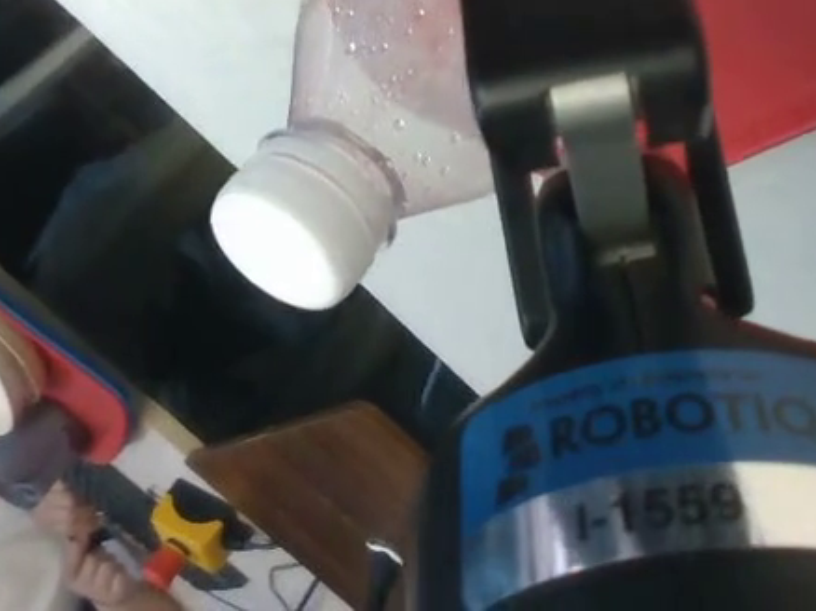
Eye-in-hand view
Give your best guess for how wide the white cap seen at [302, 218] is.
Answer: 0.031 m
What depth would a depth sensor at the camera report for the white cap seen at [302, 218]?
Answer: 0.210 m
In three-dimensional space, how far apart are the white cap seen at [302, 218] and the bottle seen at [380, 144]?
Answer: 0.024 m
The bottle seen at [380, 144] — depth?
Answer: 0.224 m
